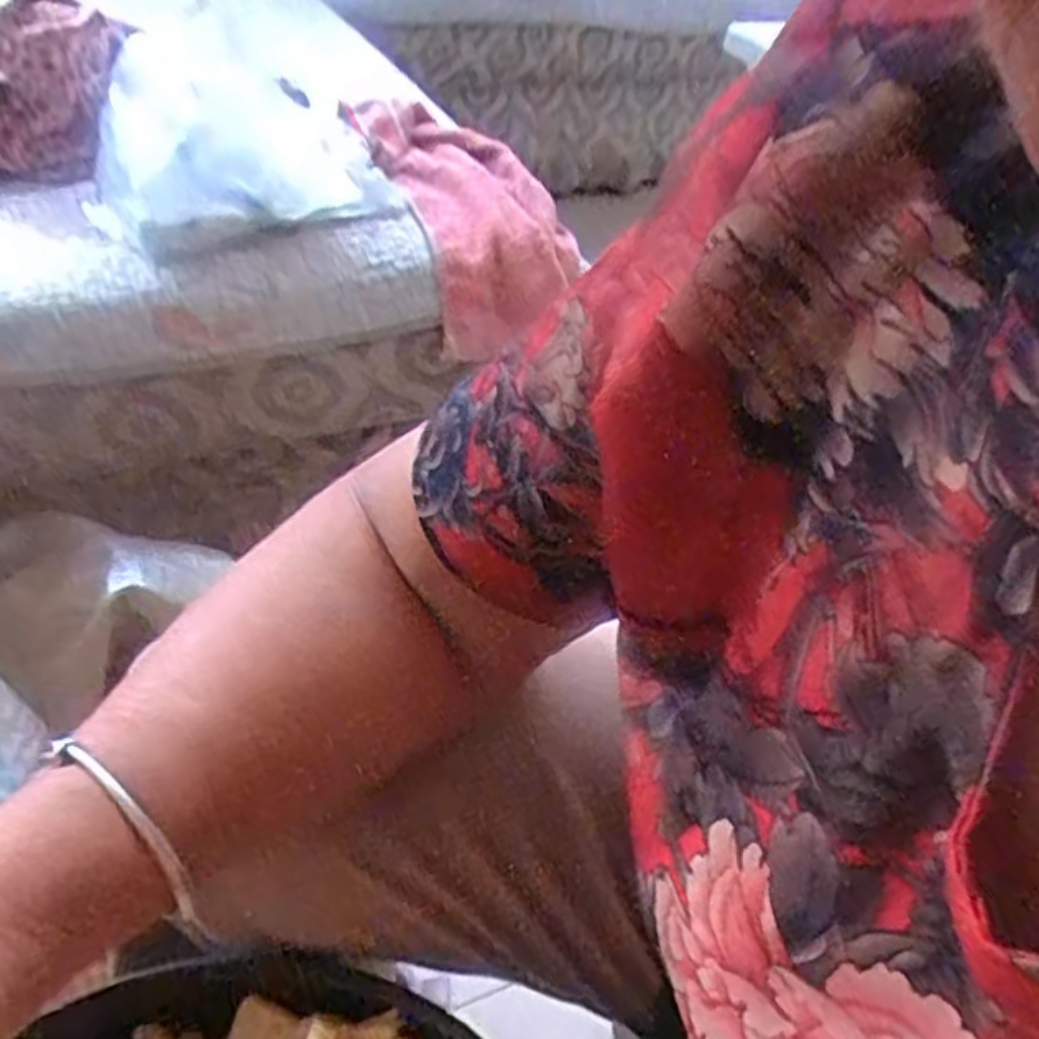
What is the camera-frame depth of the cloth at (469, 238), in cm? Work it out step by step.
Edges: (380, 100), (493, 357)
Real size across the view ≈ 26.3 cm
Apparent size = √((493 − 380)² + (357 − 100)²) = 281 px
Focal length ≈ 960 px
Distance = focal length × real size / apparent size = 960 × 26.3 / 281 = 89.9 cm
